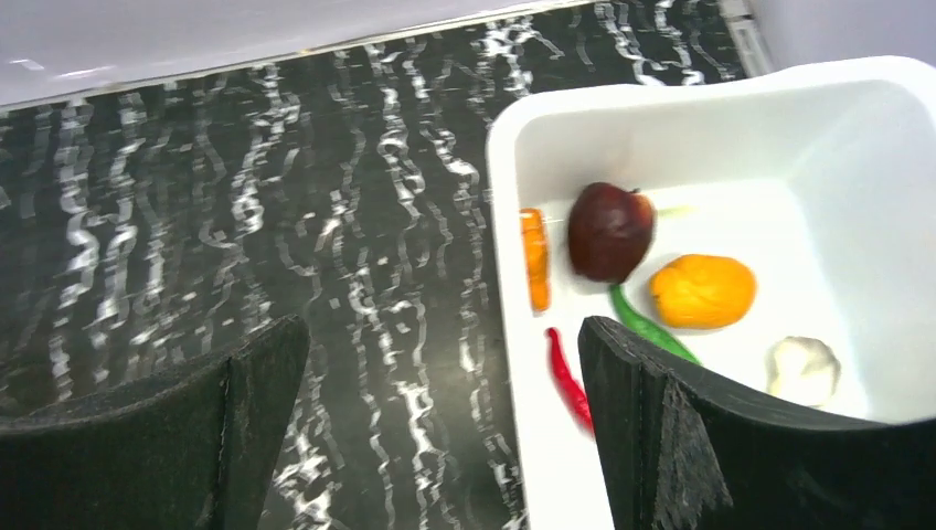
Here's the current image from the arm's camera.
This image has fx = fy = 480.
What width must the gripper clear to close on the maroon fruit?
Answer: around 6.7 cm
Estimate depth: the maroon fruit.
Answer: around 38.1 cm
